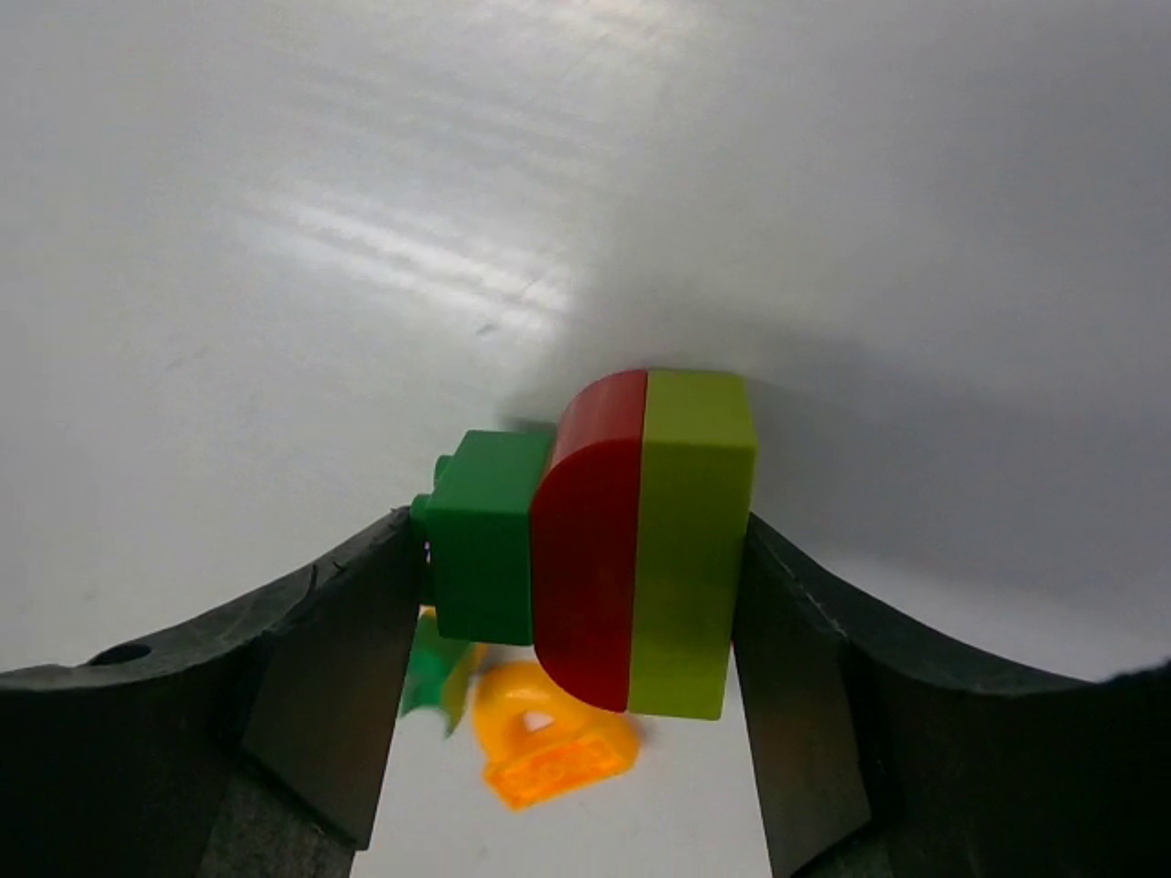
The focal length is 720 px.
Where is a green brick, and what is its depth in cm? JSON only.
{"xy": [698, 428], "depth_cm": 12.1}
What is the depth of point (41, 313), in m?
0.182
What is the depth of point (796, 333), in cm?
13.7
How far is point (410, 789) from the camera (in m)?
0.236
